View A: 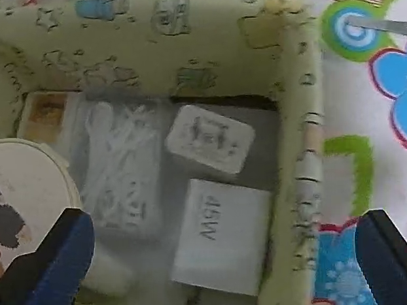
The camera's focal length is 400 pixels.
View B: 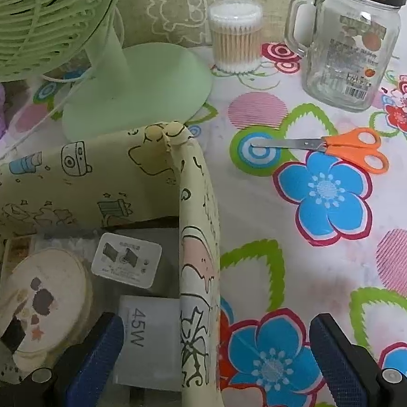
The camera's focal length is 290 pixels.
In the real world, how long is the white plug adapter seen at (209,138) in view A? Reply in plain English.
It comes to about 1.6 inches.
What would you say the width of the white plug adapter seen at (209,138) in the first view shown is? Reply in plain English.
I'd say 1.0 inches.
